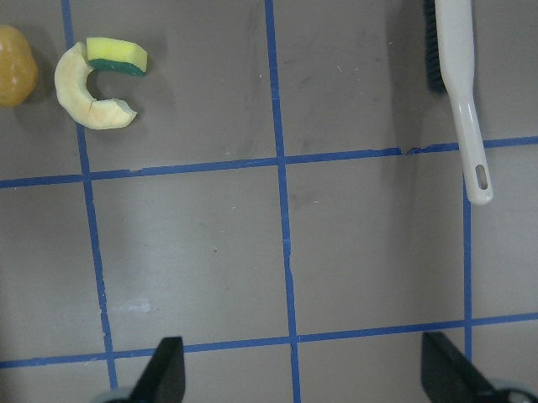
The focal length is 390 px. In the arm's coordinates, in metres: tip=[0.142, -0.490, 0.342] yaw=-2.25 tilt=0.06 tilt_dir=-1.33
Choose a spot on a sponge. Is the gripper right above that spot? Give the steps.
Sponge: at (111, 54)
Spot straight below the gripper: (272, 233)
Offset right in the image ~ -0.172 m
Offset up in the image ~ 0.210 m
Image right, in the arm's axes = (cos(yaw), sin(yaw)) = (cos(-2.25), sin(-2.25)) = (-0.628, -0.778)
Image up, in the arm's axes = (-sin(yaw), cos(yaw)) = (0.778, -0.628)
Move = offset right * image right + offset up * image up = -0.172 * (-0.628, -0.778) + 0.210 * (0.778, -0.628) = (0.271, 0.002) m
Target = tip + move = (0.142, -0.490) + (0.271, 0.002) = (0.413, -0.488) m
Distance to move = sqrt(0.271**2 + 0.002**2) = 0.271 m
Lined up (within 0.02 m)? 0.271 >= 0.02, so no
